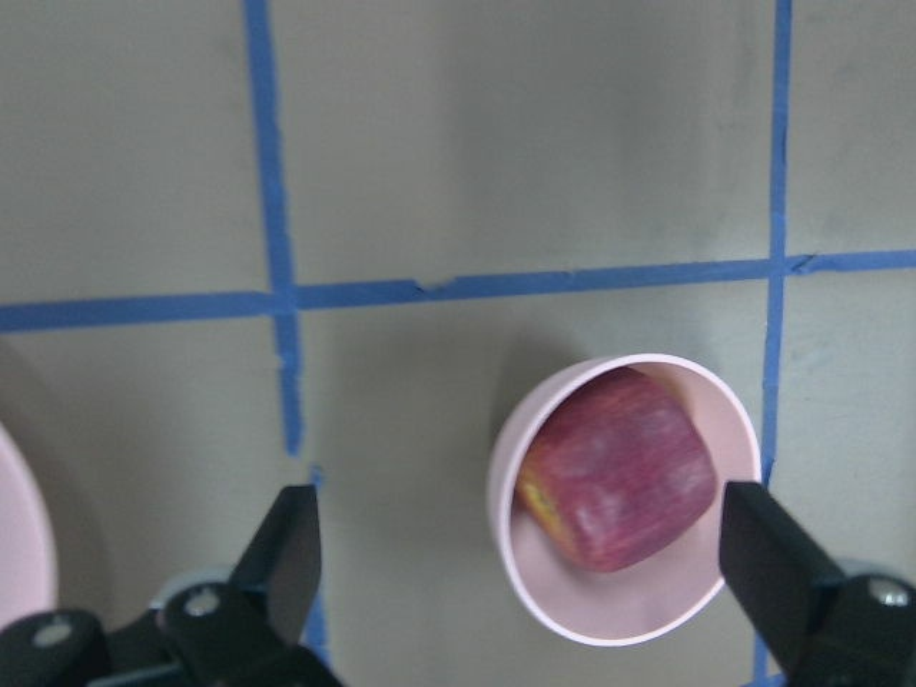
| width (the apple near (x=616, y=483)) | 0.071 meters |
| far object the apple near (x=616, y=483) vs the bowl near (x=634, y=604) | the bowl |
